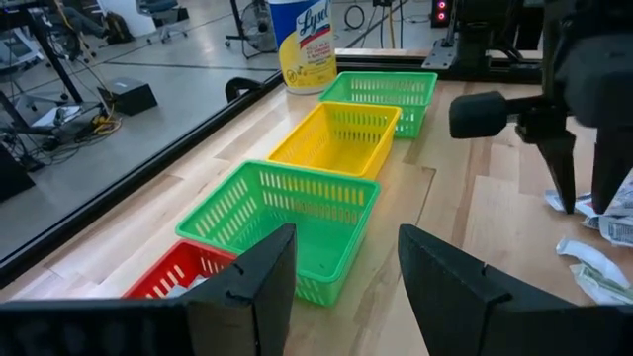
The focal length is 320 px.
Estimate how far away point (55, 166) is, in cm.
232.0
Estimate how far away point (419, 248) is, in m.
0.09
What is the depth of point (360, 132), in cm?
43.5
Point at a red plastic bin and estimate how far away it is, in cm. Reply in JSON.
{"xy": [192, 258], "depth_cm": 26.3}
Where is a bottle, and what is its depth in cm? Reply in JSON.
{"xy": [302, 16], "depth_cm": 53.0}
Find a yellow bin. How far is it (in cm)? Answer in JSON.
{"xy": [339, 141], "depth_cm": 45.1}
